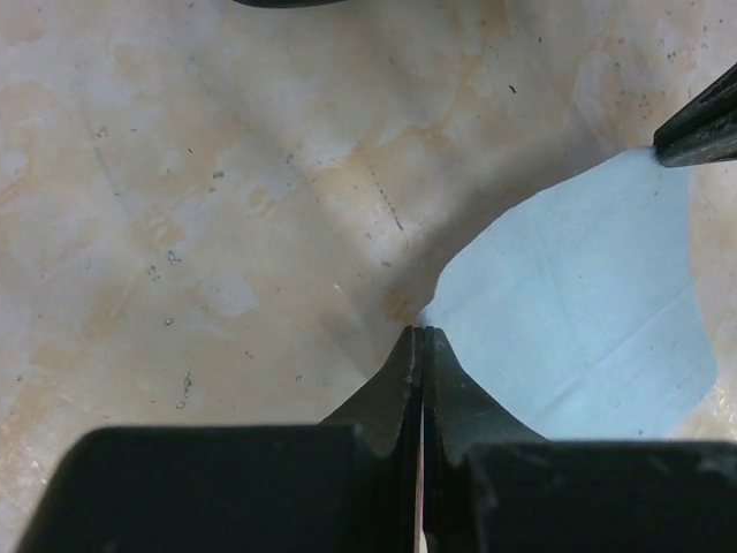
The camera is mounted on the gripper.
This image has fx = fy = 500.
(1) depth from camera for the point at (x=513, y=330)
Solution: 7.4 inches
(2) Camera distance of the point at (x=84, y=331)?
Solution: 6.0 inches
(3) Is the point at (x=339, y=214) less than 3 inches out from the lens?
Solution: No
